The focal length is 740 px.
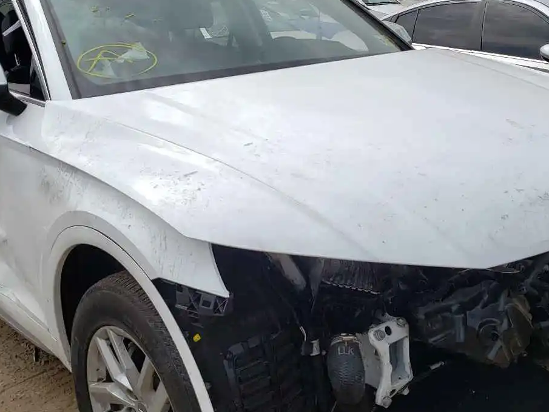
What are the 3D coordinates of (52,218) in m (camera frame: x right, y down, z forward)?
(-0.74, 0.04, 2.46)

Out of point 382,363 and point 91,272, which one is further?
point 91,272

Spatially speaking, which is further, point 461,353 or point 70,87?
point 70,87

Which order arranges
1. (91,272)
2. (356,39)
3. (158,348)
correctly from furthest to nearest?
(356,39)
(91,272)
(158,348)

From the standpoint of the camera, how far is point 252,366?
6.51ft

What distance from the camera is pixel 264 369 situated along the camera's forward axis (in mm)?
2004

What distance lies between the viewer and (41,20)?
277 centimetres

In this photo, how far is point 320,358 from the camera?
213 cm

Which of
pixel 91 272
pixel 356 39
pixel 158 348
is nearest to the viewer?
pixel 158 348

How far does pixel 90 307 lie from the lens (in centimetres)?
232

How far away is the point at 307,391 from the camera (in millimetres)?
2104

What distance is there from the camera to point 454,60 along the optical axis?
128 inches

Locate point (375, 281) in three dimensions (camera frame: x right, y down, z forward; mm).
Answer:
(291, 219, 2117)

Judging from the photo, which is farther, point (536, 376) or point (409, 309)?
point (536, 376)

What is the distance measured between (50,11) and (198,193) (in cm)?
131

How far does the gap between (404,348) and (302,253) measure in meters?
0.53

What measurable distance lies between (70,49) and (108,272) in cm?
83

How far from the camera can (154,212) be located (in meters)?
1.92

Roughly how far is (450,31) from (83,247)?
5266 mm

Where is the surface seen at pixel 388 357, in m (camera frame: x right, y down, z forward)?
(0.32, 0.43, 2.07)

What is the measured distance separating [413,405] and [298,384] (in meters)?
0.54

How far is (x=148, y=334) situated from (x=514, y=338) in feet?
3.64

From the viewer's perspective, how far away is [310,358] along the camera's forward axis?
2.13 meters
